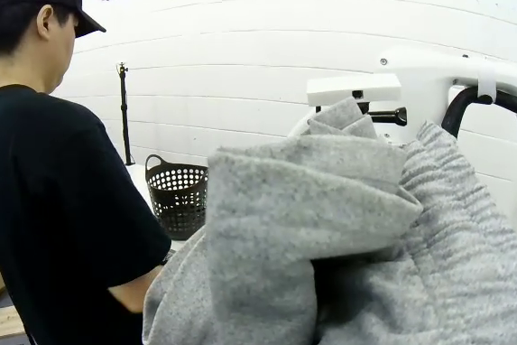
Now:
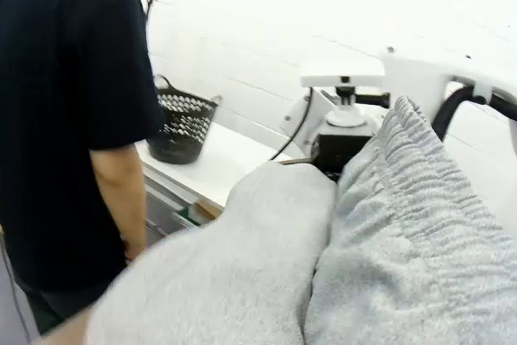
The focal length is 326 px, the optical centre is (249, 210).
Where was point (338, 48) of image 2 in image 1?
[317, 71]
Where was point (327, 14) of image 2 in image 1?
[296, 40]
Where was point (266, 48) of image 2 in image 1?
[247, 90]
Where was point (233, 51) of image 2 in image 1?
[216, 102]
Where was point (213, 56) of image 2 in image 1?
[199, 111]
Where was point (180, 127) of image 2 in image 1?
[185, 205]
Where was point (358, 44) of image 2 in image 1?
[335, 61]
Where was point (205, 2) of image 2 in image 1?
[175, 59]
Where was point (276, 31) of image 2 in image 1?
[252, 70]
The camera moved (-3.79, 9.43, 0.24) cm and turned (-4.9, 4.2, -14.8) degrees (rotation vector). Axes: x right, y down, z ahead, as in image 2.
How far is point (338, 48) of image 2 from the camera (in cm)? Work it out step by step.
In image 1: (317, 71)
Lens distortion: too large to triangulate
Depth: about 147.3 cm
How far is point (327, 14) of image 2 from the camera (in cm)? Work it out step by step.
In image 1: (296, 40)
Lens distortion: too large to triangulate
Depth: about 143.2 cm
